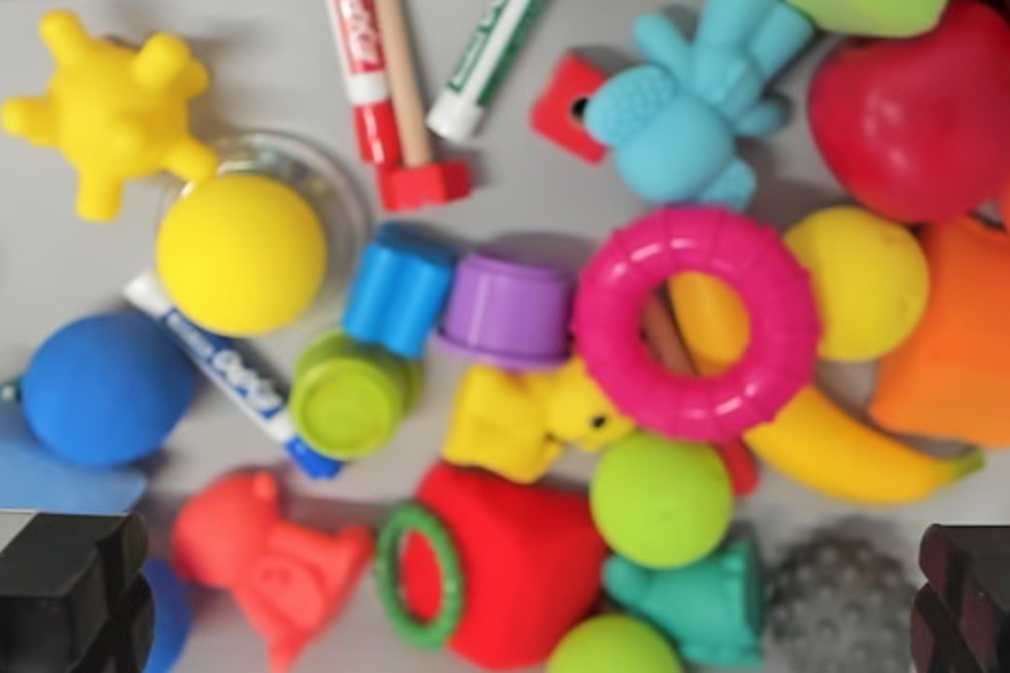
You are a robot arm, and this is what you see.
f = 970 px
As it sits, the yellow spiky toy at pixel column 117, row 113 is 0.061 m tall.
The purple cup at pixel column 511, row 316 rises 0.046 m from the table.
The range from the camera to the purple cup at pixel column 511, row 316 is 0.386 m.
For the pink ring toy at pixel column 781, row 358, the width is 0.088 m.
